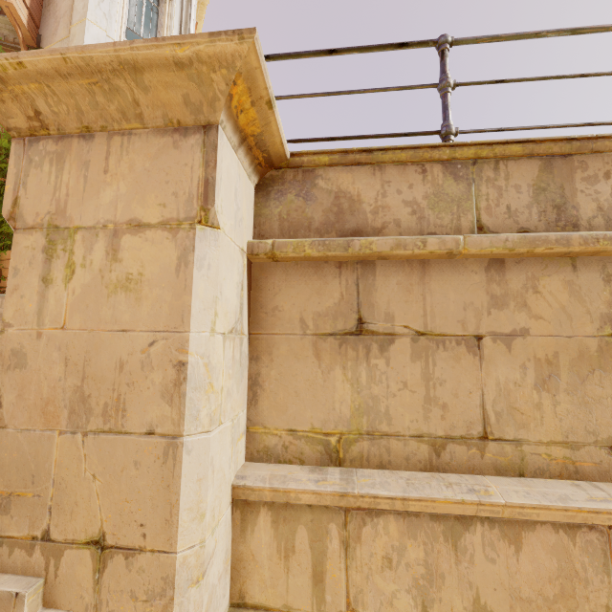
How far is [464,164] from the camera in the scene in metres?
2.04

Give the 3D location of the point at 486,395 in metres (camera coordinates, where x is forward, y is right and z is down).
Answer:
(1.85, 1.09, 0.54)

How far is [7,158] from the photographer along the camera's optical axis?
9.21 m

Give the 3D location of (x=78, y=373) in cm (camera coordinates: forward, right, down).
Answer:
(145, -108, 32)

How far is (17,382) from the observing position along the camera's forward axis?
1482mm

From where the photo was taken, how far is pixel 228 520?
65.3 inches

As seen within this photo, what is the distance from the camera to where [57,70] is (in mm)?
1440

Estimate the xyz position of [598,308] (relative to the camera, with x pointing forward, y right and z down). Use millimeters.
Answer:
(1842, 1758, 14)

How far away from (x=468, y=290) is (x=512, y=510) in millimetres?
1203

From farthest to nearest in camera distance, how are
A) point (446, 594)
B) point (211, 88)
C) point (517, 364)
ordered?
1. point (517, 364)
2. point (446, 594)
3. point (211, 88)

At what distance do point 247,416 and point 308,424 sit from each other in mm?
401

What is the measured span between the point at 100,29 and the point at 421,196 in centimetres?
1248

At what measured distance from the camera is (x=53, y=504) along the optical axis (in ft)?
4.56

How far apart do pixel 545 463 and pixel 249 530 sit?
5.71 ft

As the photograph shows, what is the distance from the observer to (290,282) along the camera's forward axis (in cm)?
207

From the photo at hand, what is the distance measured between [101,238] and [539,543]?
8.84 feet

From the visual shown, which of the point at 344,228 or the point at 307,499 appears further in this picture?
the point at 344,228

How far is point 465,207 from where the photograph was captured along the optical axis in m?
2.00

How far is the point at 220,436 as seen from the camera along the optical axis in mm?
1554

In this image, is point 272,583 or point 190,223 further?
point 272,583

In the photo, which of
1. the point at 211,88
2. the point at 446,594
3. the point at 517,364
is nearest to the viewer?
the point at 211,88

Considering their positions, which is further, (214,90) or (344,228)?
(344,228)

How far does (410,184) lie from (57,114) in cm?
206
